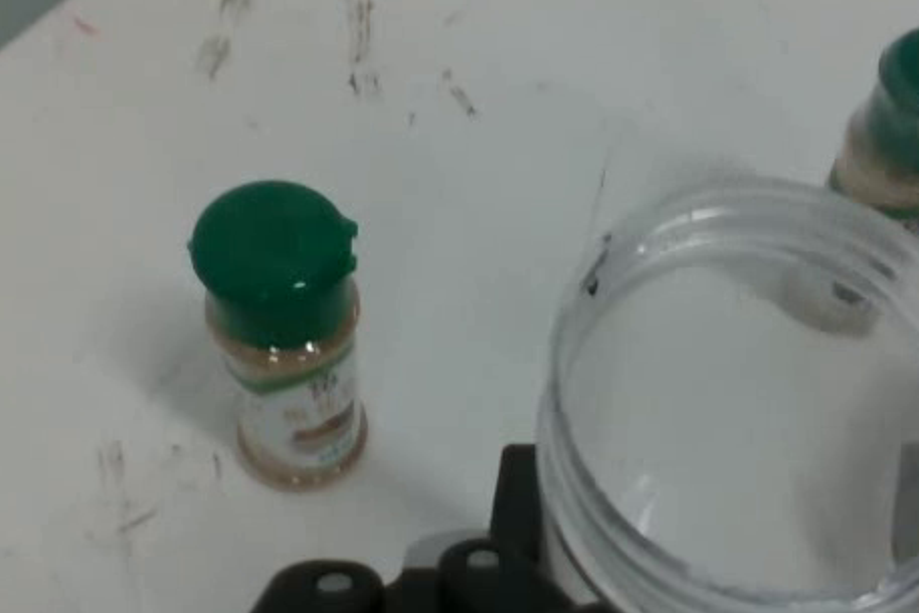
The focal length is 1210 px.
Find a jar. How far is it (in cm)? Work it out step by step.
Position in the image: (274, 262)
Endpoints: (216, 338), (354, 331)
Span in the image = √((354 - 216)² + (338 - 331)²) = 138 px
Actual span ≈ 3.3 cm
Depth = focal length × actual span / span in the image = 1210 × 3.3 / 138 = 28.9 cm
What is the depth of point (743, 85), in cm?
46.0
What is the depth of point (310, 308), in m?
0.285
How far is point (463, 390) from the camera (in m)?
0.380
